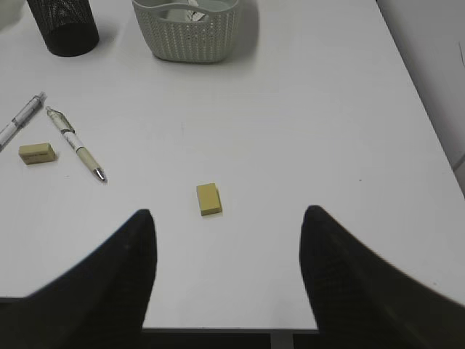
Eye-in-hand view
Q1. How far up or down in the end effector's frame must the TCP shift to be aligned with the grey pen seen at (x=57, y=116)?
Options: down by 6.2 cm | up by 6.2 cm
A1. down by 6.2 cm

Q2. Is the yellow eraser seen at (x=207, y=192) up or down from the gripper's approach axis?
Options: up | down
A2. down

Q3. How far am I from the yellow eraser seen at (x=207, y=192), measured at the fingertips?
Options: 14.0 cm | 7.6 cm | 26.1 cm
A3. 26.1 cm

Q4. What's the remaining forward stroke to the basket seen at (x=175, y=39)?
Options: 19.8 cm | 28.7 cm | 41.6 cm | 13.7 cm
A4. 41.6 cm

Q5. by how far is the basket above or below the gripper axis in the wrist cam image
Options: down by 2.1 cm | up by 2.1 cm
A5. up by 2.1 cm

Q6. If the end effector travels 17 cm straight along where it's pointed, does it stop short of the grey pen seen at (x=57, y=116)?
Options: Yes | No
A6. Yes

